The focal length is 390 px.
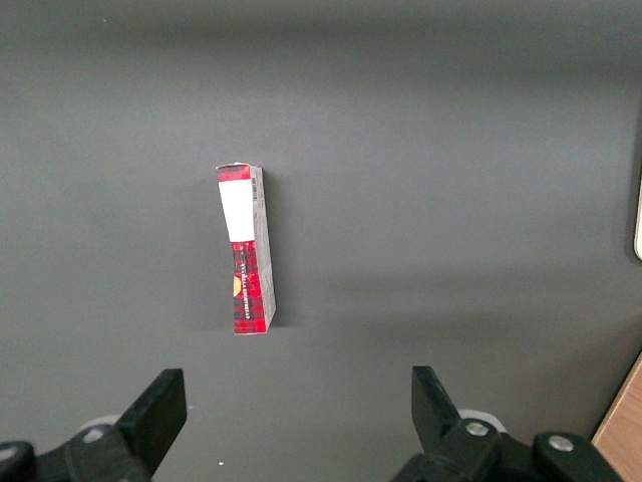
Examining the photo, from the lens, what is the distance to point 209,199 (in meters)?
0.529

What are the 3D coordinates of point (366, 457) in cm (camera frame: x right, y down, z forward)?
(6.7, 32.9, 60.4)

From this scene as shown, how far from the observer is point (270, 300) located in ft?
1.747

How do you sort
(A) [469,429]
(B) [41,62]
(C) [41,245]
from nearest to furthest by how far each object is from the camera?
(A) [469,429] → (B) [41,62] → (C) [41,245]

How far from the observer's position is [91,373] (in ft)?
1.875

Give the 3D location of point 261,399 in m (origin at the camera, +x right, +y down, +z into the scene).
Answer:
(-0.093, 0.228, 0.580)

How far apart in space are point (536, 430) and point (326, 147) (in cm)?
55.3

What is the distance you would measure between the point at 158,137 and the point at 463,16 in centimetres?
41.6

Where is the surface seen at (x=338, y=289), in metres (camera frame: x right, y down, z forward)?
(0.021, 0.061, 0.548)

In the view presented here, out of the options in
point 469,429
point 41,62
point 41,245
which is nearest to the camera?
point 469,429

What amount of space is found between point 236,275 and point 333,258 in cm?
13.6

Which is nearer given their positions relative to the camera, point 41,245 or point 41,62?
point 41,62

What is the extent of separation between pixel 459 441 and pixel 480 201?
0.481m

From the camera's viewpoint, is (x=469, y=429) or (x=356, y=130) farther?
(x=356, y=130)

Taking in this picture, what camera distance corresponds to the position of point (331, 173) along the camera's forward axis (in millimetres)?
519

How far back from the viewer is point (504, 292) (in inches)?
21.64

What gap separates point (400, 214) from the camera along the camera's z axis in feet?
1.735

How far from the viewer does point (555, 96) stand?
501mm

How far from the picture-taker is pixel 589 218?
53.1 centimetres

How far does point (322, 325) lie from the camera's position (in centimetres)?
55.8

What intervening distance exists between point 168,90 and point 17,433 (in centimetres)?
57.6

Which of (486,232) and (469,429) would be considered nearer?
(469,429)

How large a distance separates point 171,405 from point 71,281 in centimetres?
51.6
